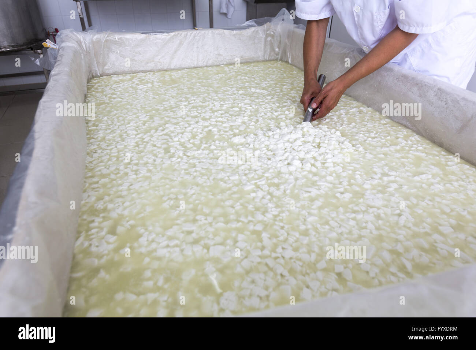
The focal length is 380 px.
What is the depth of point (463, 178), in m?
1.066
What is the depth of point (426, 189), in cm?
102.3
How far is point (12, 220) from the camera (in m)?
0.688
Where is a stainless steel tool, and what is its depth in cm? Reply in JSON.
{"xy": [310, 108], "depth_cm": 130.8}
